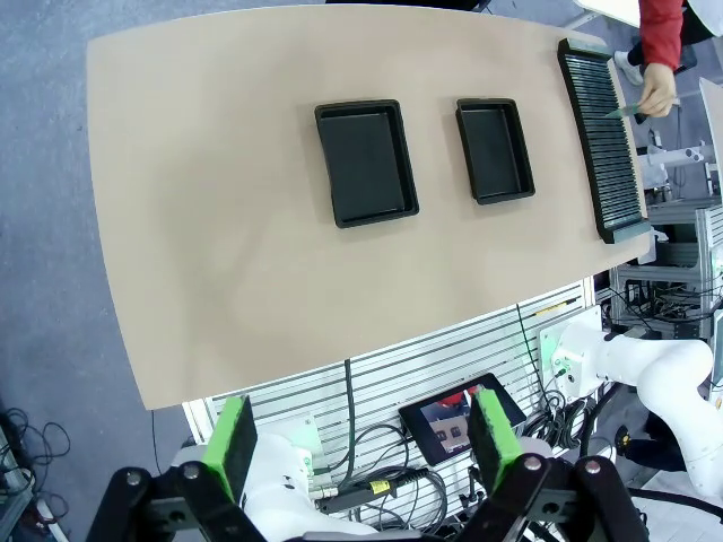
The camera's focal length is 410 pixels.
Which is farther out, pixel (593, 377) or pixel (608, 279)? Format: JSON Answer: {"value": "pixel (608, 279)"}
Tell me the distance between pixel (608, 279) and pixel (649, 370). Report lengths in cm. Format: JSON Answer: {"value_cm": 157.2}
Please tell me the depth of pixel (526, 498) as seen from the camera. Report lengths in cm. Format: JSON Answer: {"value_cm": 8.4}
